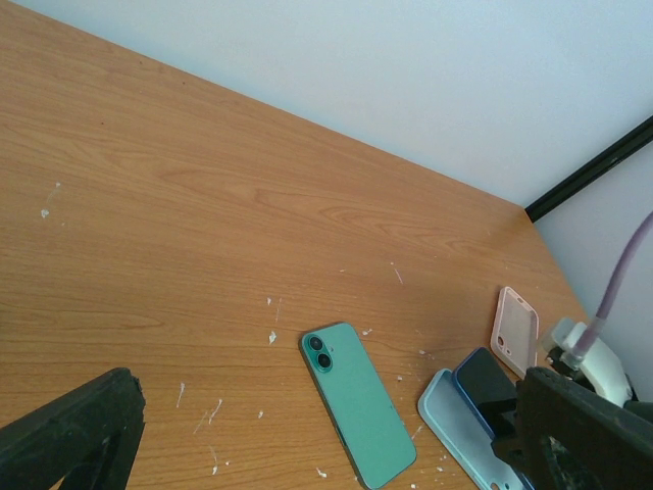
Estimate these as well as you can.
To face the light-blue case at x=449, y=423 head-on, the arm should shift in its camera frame down.
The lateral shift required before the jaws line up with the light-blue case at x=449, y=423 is 5.1 inches right.
